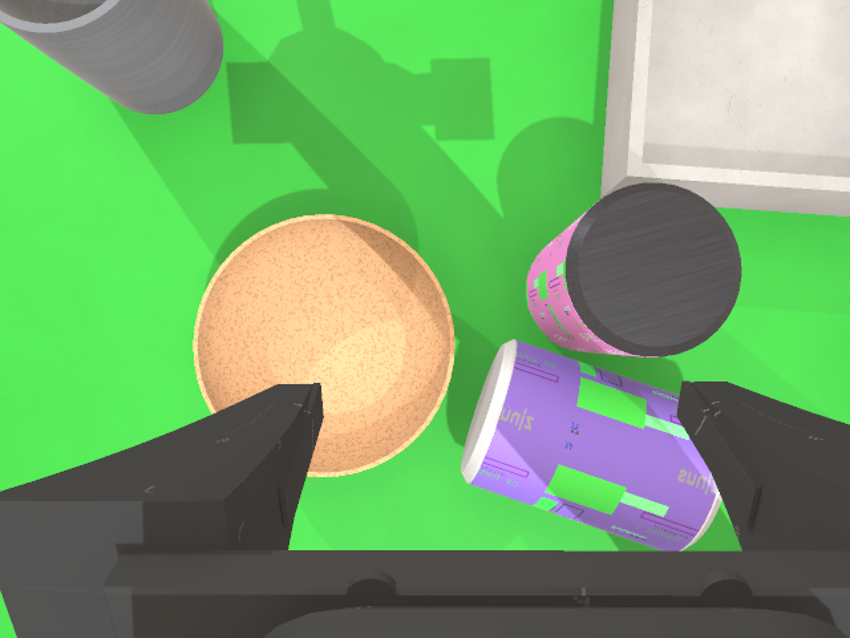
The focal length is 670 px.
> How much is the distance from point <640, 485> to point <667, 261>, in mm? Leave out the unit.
105
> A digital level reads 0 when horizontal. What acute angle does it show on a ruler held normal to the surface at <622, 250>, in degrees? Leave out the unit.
90
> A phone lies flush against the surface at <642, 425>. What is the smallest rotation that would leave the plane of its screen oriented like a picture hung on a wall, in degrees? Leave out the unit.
61
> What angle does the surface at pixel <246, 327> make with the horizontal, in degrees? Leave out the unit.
49
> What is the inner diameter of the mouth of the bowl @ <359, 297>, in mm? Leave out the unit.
124
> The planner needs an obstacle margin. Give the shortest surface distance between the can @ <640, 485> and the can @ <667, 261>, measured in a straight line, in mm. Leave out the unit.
6
